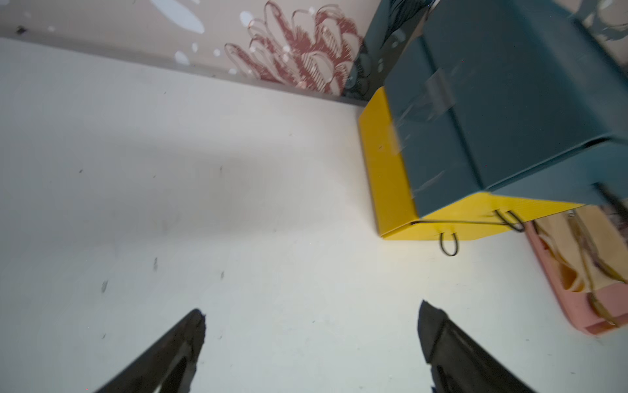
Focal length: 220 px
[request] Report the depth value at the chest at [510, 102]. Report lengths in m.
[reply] I'd estimate 0.171 meters.
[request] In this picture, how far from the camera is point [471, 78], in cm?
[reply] Maybe 20.3 centimeters.
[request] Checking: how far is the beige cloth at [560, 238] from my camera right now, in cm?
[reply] The camera is 45.0 centimeters from the beige cloth at [560, 238].
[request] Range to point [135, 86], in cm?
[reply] 28.6 centimeters or so.
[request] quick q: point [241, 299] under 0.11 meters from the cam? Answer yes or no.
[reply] No
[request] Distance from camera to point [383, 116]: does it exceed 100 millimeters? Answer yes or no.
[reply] Yes
